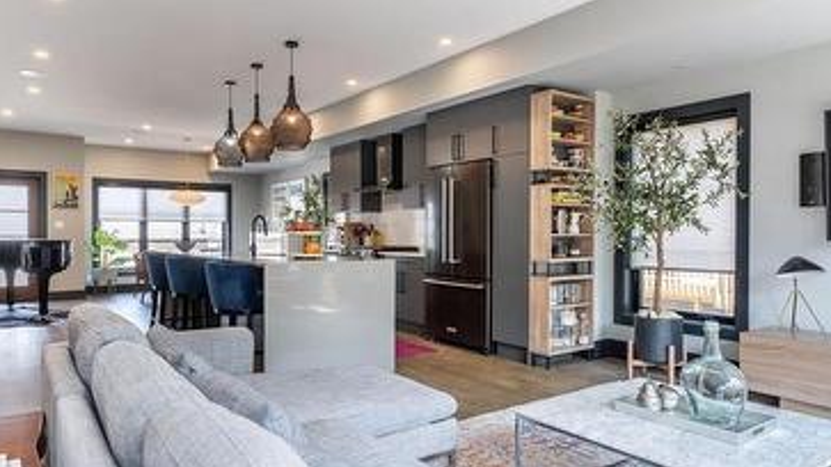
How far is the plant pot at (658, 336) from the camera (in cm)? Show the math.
Opposite edges: (658, 315), (658, 366)
Actual size ≈ 26.1 cm
Size in the image = 366 - 315 = 51 px
Focal length ≈ 590 px
Depth = focal length · actual size / size in the image = 590 · 26.1 / 51 = 301.9 cm
